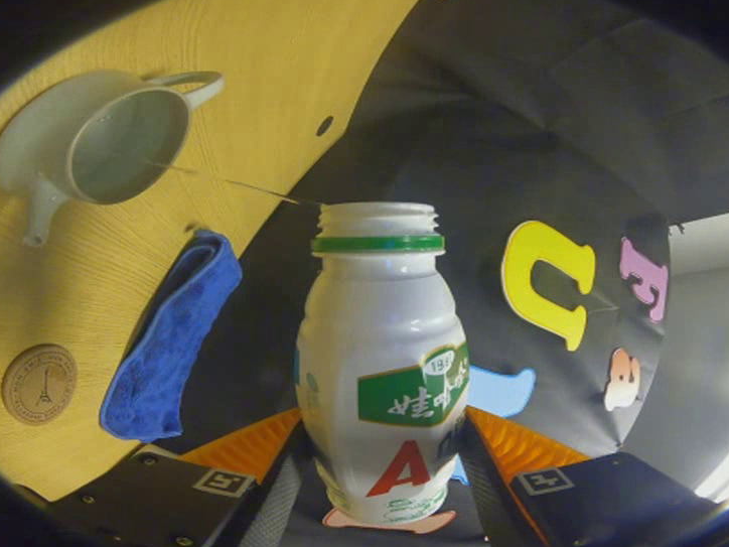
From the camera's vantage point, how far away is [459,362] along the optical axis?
9.6 cm

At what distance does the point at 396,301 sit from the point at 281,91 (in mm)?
334

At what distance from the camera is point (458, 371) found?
9.6 cm

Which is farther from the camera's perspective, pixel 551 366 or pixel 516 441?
pixel 551 366

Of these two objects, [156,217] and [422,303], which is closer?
[422,303]

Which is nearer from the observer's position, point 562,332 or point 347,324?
point 347,324

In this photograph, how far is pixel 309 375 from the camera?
96mm

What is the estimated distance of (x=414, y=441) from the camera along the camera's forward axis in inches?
3.50

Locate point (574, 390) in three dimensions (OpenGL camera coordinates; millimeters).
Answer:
(518, -301, -549)

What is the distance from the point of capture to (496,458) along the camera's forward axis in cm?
7.8

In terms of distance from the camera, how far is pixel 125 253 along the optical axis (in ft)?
0.587

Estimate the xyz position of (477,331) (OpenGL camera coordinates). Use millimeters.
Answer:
(230, -129, -578)

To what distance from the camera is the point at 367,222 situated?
0.306 feet

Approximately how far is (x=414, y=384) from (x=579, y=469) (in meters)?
0.069

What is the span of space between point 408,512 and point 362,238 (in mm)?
137

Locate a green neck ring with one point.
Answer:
(378, 246)

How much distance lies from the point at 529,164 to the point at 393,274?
2.305 ft

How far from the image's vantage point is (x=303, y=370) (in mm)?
99
